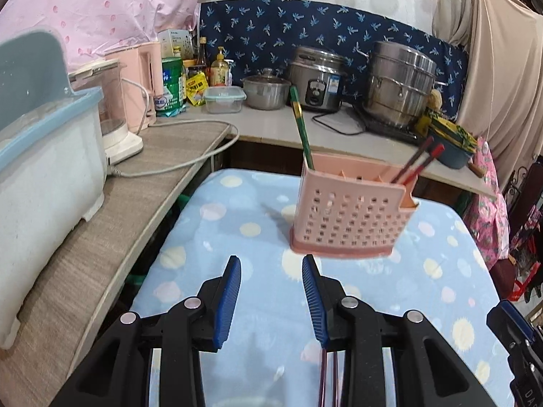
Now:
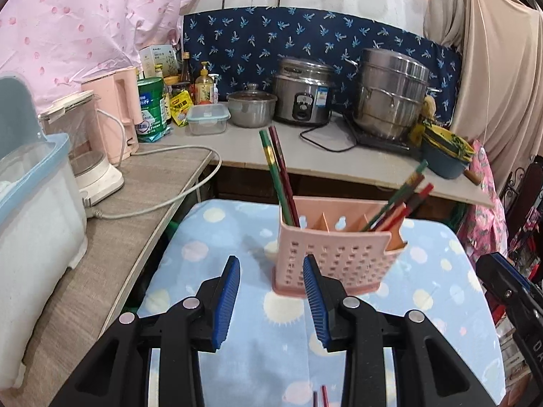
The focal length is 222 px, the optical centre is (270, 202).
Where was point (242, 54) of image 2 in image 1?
[256, 42]
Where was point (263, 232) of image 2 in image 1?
[279, 197]
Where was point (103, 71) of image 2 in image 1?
[125, 46]
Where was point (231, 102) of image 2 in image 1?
[247, 84]
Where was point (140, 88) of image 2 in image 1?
[162, 63]
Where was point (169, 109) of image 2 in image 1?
[185, 90]
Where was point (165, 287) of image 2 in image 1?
[182, 243]
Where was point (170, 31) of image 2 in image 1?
[188, 17]
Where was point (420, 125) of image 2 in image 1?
[427, 117]
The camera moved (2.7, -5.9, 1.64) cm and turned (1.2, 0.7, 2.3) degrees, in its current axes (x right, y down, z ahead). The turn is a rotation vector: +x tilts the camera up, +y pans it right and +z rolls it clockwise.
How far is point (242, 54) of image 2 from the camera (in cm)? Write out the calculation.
Same point in image 1: (256, 42)
Lens distortion: too large to triangulate
Depth ≈ 89.5 cm
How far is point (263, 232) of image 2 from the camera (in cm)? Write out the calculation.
Same point in image 1: (279, 197)
Lens distortion: small
Without the rotation = (279, 197) rotated by (-1.2, -0.7, -2.3) degrees = (276, 201)
Shift in y = 201 - 232 = -31 px
Pixels from centre = 201 - 202 = -1 px
Depth = (focal length * move down - pixels from centre * move ahead) / shift = (222 * (-5.9) - (-1) * 1.64) / (-31) = (-1309.8 - (-1.64)) / (-31) = -1308.16 / (-31) = 42.2 cm
